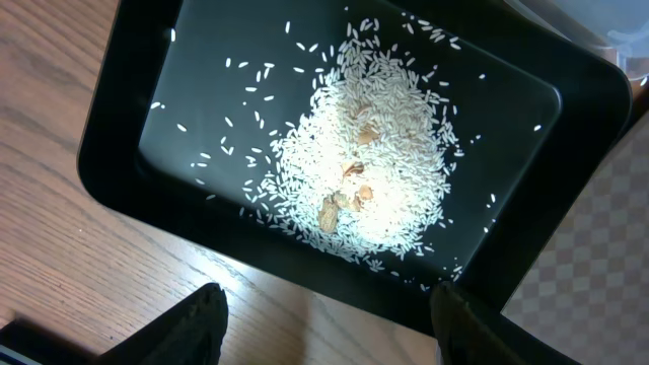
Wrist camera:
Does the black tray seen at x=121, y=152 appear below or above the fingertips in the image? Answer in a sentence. In the image, the black tray seen at x=121, y=152 is above the fingertips.
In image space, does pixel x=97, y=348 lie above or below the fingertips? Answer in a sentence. Pixel x=97, y=348 appears below the fingertips in the 2D image.
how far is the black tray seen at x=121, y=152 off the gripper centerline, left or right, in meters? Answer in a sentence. The TCP must translate sideways to align with the black tray seen at x=121, y=152, by 0.13 m left.
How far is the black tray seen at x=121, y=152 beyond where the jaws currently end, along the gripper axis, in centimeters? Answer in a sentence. The forward distance from the fingertips along the tool axis to the black tray seen at x=121, y=152 is 13 cm.
